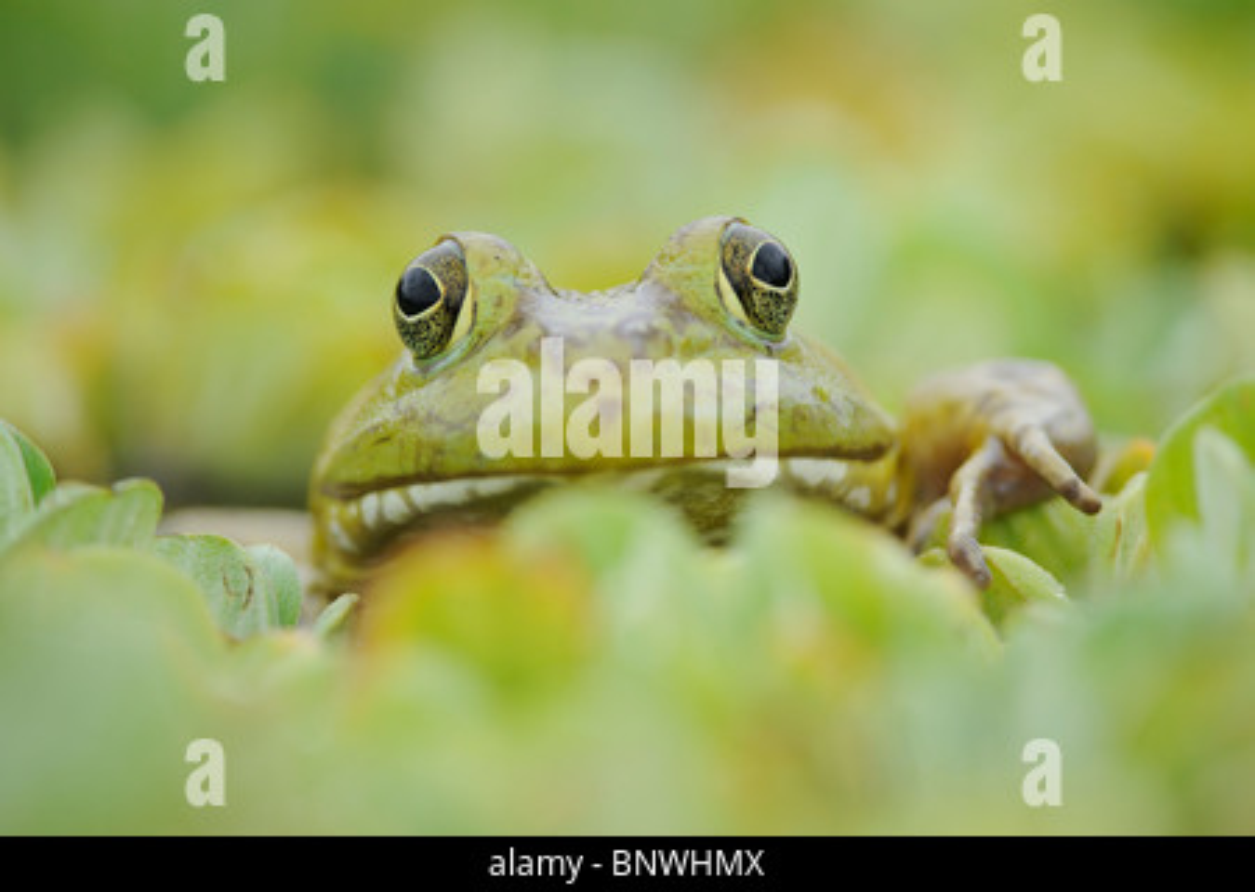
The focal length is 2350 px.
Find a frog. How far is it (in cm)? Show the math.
Location: (684, 321)
Edges: (355, 400), (1091, 422)
Span in the image = sqrt((1091 - 355)^2 + (422 - 400)^2) = 736 px
True span ≈ 7.9 cm
Depth = focal length * true span / span in the image = 2350 * 7.9 / 736 = 25.2 cm
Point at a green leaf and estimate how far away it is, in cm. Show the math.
Location: (238, 581)
Edges: (157, 539), (297, 617)
Span in the image = sqrt((297 - 157)^2 + (617 - 539)^2) = 160 px
True span ≈ 1.4 cm
Depth = focal length * true span / span in the image = 2350 * 1.4 / 160 = 20.6 cm
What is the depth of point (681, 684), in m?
0.168
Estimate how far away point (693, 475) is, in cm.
23.2
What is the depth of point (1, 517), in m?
0.199
